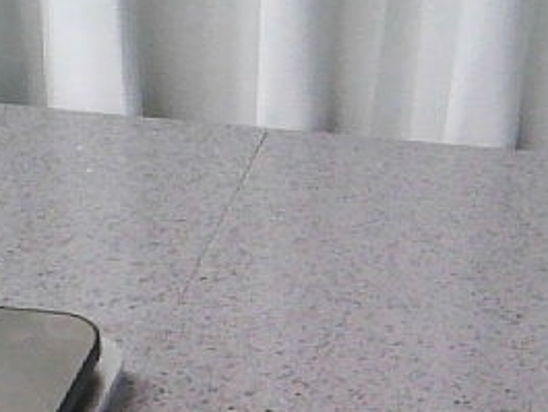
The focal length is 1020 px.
Query: Which lies at the greater depth: the point at x=396, y=90 or the point at x=462, y=338?
Result: the point at x=396, y=90
Query: Quick one: depth of the point at x=168, y=50?
Result: approx. 72.8 centimetres
Query: Where along the depth axis is the point at x=294, y=218, counting from the camera?
Result: approx. 58.8 centimetres
